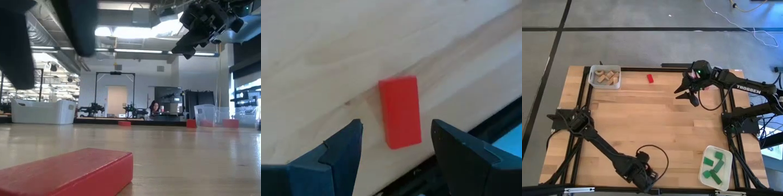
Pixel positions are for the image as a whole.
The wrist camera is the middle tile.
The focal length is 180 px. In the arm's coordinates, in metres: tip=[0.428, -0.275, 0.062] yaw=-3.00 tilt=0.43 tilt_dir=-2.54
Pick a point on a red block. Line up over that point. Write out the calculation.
Red block: at (400, 111)
Going straight down, the gripper lands at: (363, 108)
Error right in the image ≈ 0.027 m
Error up in the image ≈ -0.001 m
Image right, in the arm's axes = (cos(yaw), sin(yaw)) = (cos(-3.00), sin(-3.00)) = (-0.990, -0.141)
Image up, in the arm's axes = (-sin(yaw), cos(yaw)) = (0.141, -0.990)
Move = error right × image right + error up × image up = 0.027 × (-0.990, -0.141) + (-0.001) × (0.141, -0.990) = (-0.027, -0.003) m
Goal = tip + move = (0.428, -0.275) + (-0.027, -0.003) = (0.401, -0.278) m
Length of the move = √((-0.027)² + (-0.003)²) = 0.027 m
Already lined up (within 0.02 m)? 0.027 ≥ 0.02, so no
